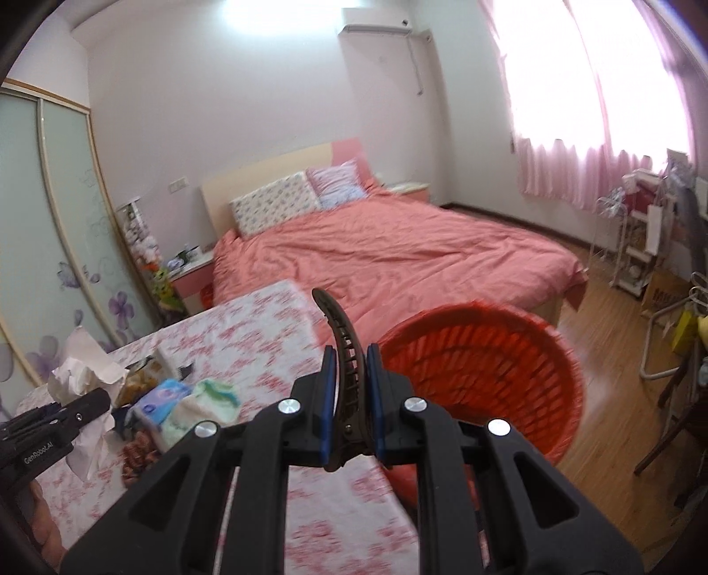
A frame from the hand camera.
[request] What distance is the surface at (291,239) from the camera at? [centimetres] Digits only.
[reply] 172.7
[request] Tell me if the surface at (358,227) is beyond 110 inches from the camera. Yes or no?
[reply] No
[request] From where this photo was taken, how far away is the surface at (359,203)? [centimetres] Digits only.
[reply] 211.9
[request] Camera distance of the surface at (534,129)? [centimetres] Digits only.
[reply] 167.6
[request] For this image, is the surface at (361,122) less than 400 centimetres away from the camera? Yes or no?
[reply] Yes
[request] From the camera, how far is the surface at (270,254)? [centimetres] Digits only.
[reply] 159.1
